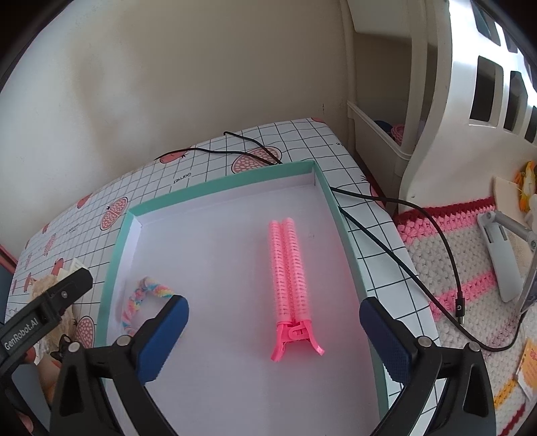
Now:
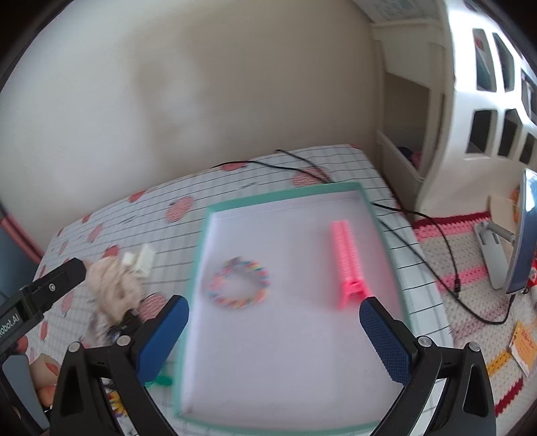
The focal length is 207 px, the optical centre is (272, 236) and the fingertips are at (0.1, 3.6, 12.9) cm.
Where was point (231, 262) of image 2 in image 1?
[141, 284]
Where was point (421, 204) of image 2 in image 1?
[407, 188]
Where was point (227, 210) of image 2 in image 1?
[150, 212]
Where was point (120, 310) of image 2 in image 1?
[57, 335]
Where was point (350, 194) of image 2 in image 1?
[303, 178]
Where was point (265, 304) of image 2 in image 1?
[179, 348]
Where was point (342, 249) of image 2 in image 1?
[280, 266]
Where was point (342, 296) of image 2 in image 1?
[276, 346]
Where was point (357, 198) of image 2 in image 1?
[314, 183]
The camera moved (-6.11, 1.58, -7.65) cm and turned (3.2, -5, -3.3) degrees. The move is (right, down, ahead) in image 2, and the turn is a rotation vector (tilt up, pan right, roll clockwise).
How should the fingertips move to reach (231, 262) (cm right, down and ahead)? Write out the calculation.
Match in image 1: (141, 284)
Lens distortion: too large to triangulate
Depth by eye ≈ 25.4 cm
Right of the camera = (x - centre x) * depth / focal length = (231 - 272) * 25.4 / 207 = -5.0 cm
Down from the camera = (y - centre y) * depth / focal length = (262 - 236) * 25.4 / 207 = 3.2 cm
From the fingertips = (right, down, depth) - fingertips = (-5.0, 3.2, 25.4) - (0.1, 3.6, 12.9) = (-5.1, -0.4, 12.5) cm
Between the fingers? no
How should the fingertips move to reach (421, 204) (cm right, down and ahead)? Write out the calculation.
Match in image 1: (407, 188)
Lens distortion: too large to triangulate
Depth by eye ≈ 22.5 cm
Right of the camera ≈ 20.2 cm
Down from the camera ≈ -4.4 cm
From the fingertips = (right, down, depth) - fingertips = (20.2, -4.4, 22.5) - (0.1, 3.6, 12.9) = (20.1, -8.0, 9.6) cm
Between the fingers? no
